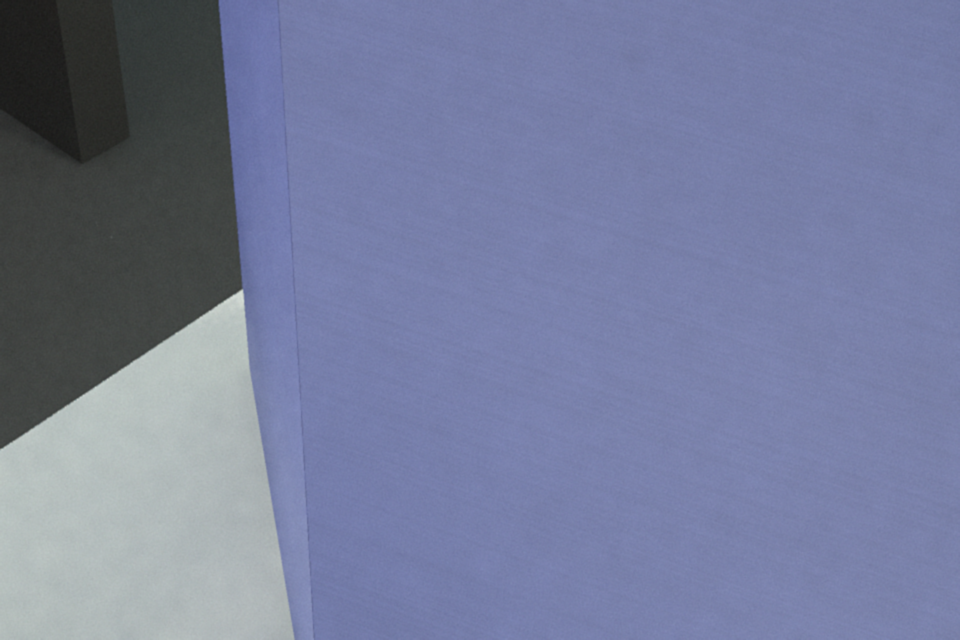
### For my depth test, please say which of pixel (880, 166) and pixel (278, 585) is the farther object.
I think pixel (278, 585).

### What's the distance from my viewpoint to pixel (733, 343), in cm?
Its depth is about 45.5 centimetres.

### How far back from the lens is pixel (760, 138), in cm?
Around 41.1 centimetres.

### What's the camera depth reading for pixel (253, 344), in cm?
Looks like 83.5 centimetres.

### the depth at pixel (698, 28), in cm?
39.9 centimetres, roughly.

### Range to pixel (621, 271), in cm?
Close to 45.5 centimetres.

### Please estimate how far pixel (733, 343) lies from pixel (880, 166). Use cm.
The distance is about 7.1 centimetres.

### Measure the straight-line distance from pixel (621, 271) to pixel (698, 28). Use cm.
Around 7.8 centimetres, point to point.

